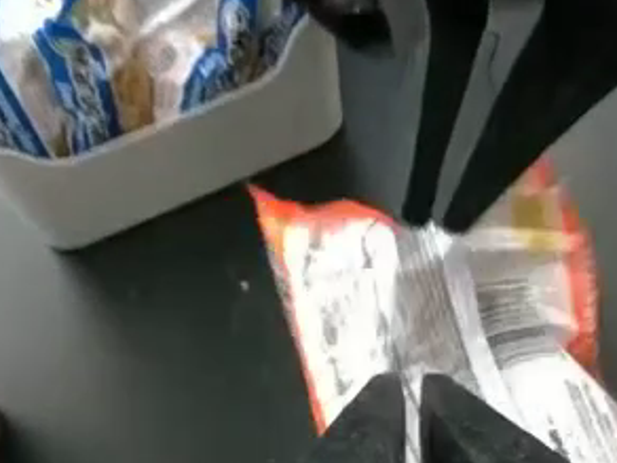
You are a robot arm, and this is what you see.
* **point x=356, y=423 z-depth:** 0.08 meters
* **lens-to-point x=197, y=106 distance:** 0.34 meters
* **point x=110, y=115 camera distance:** 0.33 meters
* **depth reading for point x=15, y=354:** 0.33 meters
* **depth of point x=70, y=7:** 0.30 meters
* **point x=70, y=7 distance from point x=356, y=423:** 0.27 meters
